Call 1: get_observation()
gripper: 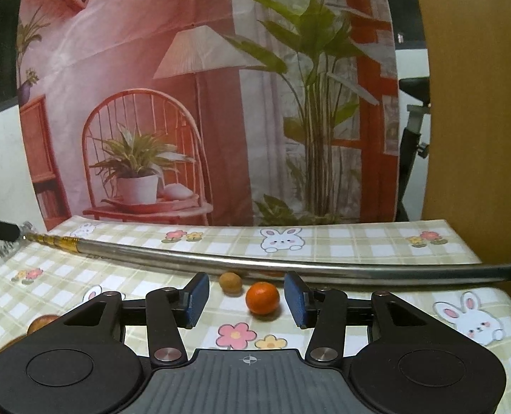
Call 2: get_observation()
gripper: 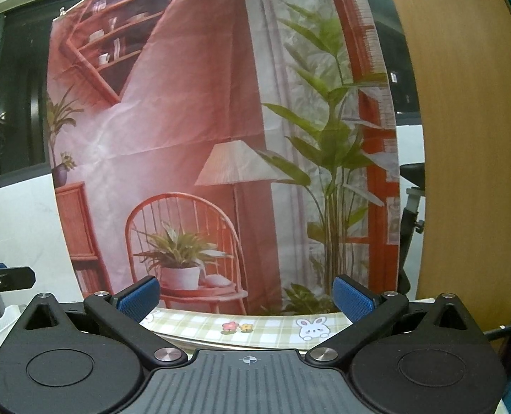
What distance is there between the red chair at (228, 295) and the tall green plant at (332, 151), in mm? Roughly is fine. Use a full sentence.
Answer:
The red chair at (228, 295) and the tall green plant at (332, 151) are 615 millimeters apart.
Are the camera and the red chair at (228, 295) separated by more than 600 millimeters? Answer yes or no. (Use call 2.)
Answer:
yes
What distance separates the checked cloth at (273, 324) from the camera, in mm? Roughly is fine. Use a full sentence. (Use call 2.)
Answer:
Measured from the camera, the checked cloth at (273, 324) is 650 millimeters away.
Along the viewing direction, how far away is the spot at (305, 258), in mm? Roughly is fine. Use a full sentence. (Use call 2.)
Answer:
The spot at (305, 258) appears at a camera distance of 864 millimeters.
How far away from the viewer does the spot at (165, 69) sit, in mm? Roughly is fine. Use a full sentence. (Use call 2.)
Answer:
From the lens, the spot at (165, 69) is about 782 millimeters away.
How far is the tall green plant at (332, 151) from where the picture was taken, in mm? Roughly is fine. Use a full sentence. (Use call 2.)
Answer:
The z-distance from the camera to the tall green plant at (332, 151) is 784 millimeters.
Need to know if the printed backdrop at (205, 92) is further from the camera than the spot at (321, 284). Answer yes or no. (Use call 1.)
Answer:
yes
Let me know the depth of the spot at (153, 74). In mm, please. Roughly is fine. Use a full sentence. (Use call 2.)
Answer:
From the lens, the spot at (153, 74) is about 789 millimeters away.
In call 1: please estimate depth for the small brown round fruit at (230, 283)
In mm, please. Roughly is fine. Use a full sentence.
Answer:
The camera is separated from the small brown round fruit at (230, 283) by 345 millimeters.
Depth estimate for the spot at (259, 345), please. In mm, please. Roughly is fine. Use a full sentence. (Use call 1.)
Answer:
The spot at (259, 345) is at a depth of 261 millimeters.
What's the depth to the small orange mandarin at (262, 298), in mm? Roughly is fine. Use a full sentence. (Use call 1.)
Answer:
From the lens, the small orange mandarin at (262, 298) is about 297 millimeters away.
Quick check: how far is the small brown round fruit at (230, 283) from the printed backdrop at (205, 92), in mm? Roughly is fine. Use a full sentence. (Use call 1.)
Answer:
Measured in 3D, the distance from the small brown round fruit at (230, 283) to the printed backdrop at (205, 92) is 527 millimeters.
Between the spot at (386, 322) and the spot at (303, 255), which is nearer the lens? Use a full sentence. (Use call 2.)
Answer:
Between the spot at (303, 255) and the spot at (386, 322), the one more in the foreground is the spot at (386, 322).
